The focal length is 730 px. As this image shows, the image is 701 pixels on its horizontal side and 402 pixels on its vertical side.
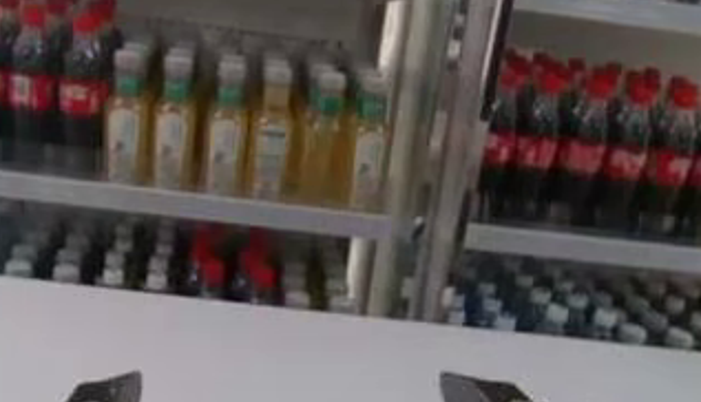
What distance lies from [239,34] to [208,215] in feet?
1.44

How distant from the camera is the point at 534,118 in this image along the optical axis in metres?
1.14

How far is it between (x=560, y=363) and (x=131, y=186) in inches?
27.00

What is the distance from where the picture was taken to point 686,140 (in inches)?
46.59

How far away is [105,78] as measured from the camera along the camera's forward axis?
102.3 centimetres

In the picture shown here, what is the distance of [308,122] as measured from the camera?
109.1 centimetres

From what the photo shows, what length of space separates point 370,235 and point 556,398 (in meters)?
0.61

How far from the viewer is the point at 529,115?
3.751 feet

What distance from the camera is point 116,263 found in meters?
1.13

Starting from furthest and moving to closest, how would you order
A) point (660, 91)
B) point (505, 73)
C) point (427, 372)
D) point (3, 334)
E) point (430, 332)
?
1. point (660, 91)
2. point (505, 73)
3. point (430, 332)
4. point (427, 372)
5. point (3, 334)

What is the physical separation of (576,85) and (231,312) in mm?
843

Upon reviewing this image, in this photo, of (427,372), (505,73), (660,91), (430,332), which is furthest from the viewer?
(660,91)

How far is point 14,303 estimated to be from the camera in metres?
0.49

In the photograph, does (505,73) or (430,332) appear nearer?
(430,332)

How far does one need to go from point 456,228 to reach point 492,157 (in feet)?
0.52

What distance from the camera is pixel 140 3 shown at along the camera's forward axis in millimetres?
1316

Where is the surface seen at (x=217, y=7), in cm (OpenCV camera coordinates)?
(-24.9, -35.9, 134.0)

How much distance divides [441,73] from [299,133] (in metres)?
0.23

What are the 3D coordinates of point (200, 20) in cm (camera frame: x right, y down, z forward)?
(-28.4, -33.7, 134.5)

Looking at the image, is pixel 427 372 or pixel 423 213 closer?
pixel 427 372

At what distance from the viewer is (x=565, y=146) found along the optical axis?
1.17 m

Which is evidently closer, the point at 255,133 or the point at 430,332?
the point at 430,332

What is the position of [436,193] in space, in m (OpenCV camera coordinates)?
(0.112, -0.010, 1.013)
